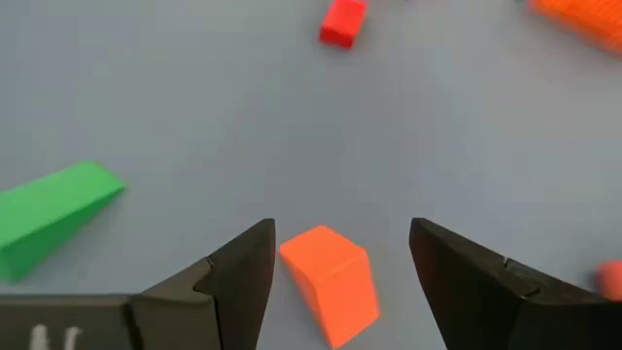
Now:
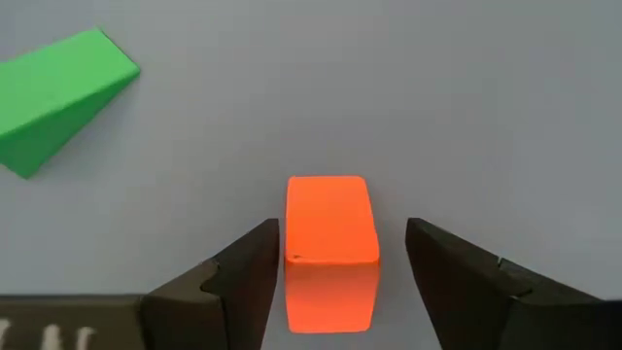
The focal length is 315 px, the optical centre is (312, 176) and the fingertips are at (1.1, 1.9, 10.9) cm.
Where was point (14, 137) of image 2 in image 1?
[14, 245]
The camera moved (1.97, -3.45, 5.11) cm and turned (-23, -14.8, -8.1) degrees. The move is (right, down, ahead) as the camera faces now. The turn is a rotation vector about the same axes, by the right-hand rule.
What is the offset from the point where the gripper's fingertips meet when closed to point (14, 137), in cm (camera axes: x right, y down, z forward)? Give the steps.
Match in image 1: (14, 245)
Lens distortion: small
With the camera's turn undone = (14, 245) rotated by (23, 14.8, 8.1) degrees = (139, 85)
Shift in x = 139 - 14 = 125 px
Pixels from centre = 139 - 312 = -173 px
Depth = (focal length * move right - pixels from centre * move ahead) / shift = (315 * 1.97 - (-173) * 5.11) / 125 = (620.55 - (-884.03)) / 125 = 1504.58 / 125 = 12.0 cm
Right of the camera = (x - centre x) * depth / focal length = (14 - 312) * 12.0 / 315 = -11.4 cm
Down from the camera = (y - centre y) * depth / focal length = (137 - 176) * 12.0 / 315 = -1.5 cm
Offset = (right, down, depth) - fingertips = (-11.4, -1.5, 12.0) - (1.1, 1.9, 10.9) = (-12.5, -3.4, 1.1) cm
Between the fingers? no
